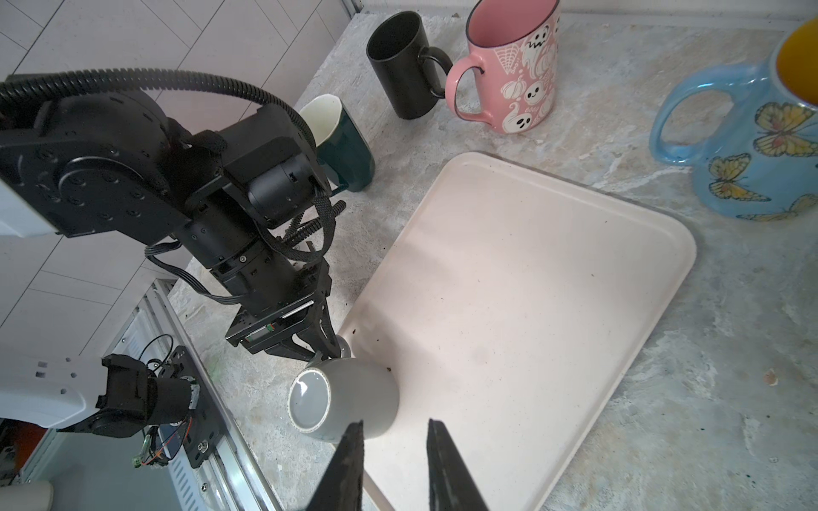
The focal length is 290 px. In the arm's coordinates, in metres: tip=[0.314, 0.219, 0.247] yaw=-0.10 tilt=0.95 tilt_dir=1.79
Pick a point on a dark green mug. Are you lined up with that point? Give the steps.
Dark green mug: at (344, 151)
Spot straight below the gripper: (491, 416)
Gap right in the picture ≈ -0.143 m
Gap up in the picture ≈ 0.303 m
Picture right, in the arm's axes = (cos(yaw), sin(yaw)) = (cos(-0.10), sin(-0.10)) = (0.995, -0.100)
Picture up, in the arm's axes = (-sin(yaw), cos(yaw)) = (0.100, 0.995)
Move = gap right × picture right + gap up × picture up = -0.143 × (0.995, -0.100) + 0.303 × (0.100, 0.995) = (-0.112, 0.316) m
Target = tip + move = (0.314, 0.219) + (-0.112, 0.316) = (0.202, 0.535) m
Distance to move = √((-0.112)² + 0.316²) = 0.335 m
Lined up (within 0.02 m)? 0.335 ≥ 0.02, so no
